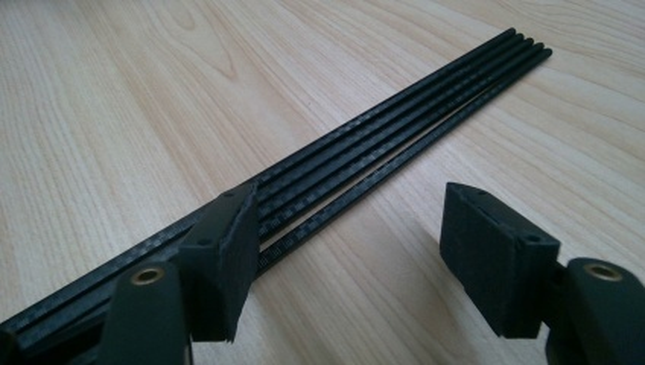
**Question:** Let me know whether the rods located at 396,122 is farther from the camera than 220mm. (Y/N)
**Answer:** N

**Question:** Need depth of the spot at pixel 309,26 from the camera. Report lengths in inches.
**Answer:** 6.7in

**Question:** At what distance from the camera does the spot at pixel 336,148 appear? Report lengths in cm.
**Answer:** 12.6cm

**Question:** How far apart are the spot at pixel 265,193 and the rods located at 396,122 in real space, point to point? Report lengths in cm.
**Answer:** 6.0cm

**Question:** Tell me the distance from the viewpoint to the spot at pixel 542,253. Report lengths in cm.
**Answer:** 6.1cm

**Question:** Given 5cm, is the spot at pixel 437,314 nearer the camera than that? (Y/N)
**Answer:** N

